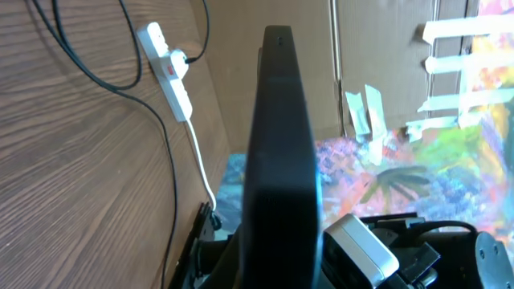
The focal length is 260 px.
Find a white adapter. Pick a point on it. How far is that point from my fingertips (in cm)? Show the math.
Where the fingertips would meet: at (255, 237), depth ~ 9.5 cm
White adapter: at (170, 67), depth ~ 50.1 cm
Ahead = object depth - fingertip depth = 50.1 - 9.5 = 40.6 cm
Right of the fingertips ~ -16.7 cm
Down from the fingertips ~ -18.4 cm
Straight-line distance = sqrt(ahead**2 + right**2 + down**2) = sqrt(40.6**2 + (-16.7)**2 + (-18.4)**2) = 47.6 cm
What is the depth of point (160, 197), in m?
0.474
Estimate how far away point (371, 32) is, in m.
0.829
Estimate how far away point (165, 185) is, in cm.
49.7
